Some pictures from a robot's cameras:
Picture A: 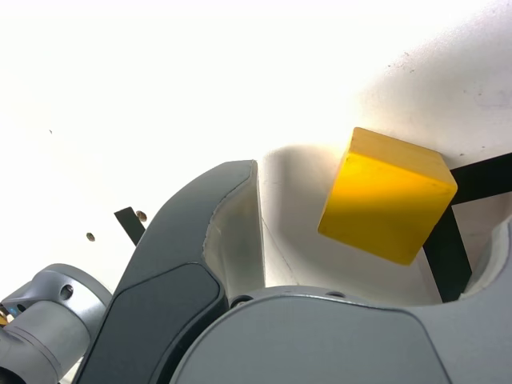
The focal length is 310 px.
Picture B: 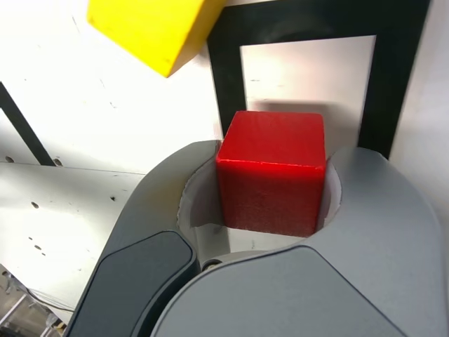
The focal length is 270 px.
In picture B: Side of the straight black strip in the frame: left.
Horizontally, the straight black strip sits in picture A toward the right.
